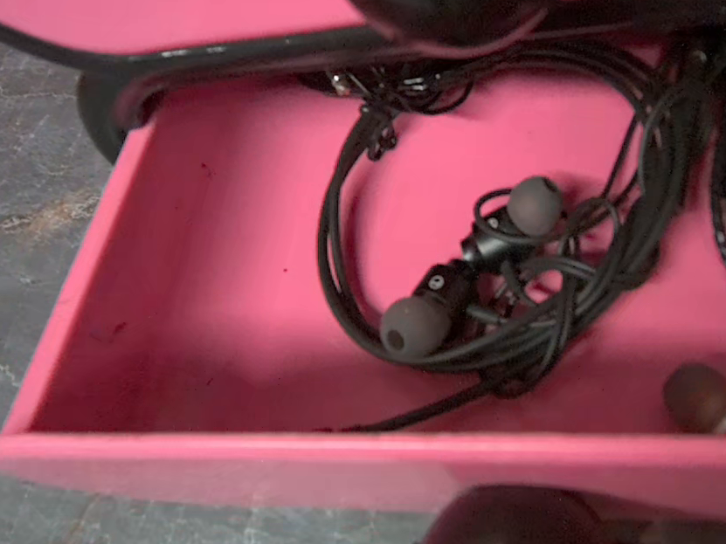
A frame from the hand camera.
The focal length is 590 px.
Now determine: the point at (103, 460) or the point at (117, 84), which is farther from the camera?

the point at (117, 84)

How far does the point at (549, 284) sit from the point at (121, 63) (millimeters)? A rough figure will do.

91 mm

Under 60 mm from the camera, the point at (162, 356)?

no

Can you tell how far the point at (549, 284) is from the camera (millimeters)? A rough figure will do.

116 mm

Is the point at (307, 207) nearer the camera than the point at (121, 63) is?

no

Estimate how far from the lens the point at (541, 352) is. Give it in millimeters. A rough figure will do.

108 mm

